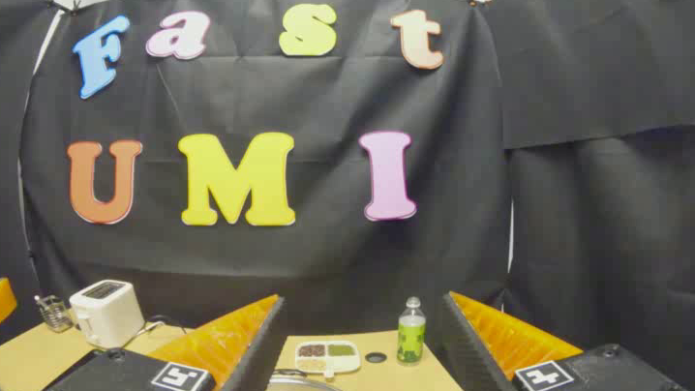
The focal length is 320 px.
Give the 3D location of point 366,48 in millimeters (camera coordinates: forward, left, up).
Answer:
(1002, -64, 590)

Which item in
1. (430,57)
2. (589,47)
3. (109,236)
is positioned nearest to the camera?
(589,47)

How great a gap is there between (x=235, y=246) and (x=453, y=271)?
2.394ft

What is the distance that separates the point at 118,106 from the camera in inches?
30.69

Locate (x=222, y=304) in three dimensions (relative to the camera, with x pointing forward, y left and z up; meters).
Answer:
(0.914, 0.411, -0.407)

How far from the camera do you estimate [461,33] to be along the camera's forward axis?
101.1cm

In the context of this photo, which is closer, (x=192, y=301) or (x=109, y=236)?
(x=109, y=236)

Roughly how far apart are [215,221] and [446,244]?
2.498ft

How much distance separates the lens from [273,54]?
0.955 meters

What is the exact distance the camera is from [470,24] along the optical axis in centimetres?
102.2

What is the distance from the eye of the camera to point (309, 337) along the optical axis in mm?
825

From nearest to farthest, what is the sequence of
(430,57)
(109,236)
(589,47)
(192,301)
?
(589,47) < (109,236) < (192,301) < (430,57)

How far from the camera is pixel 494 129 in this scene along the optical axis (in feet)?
3.345

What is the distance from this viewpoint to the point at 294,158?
96.7 cm

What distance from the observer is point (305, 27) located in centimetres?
97.7

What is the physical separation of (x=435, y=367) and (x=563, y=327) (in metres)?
0.459

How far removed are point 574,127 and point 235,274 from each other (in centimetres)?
114.5

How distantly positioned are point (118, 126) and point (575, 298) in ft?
5.003

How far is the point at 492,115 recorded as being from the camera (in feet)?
3.344

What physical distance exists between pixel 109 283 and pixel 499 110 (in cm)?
148.8

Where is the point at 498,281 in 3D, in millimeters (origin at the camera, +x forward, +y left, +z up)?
(1018, -547, -364)

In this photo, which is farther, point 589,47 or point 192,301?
point 192,301

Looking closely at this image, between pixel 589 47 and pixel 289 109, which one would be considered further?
pixel 289 109
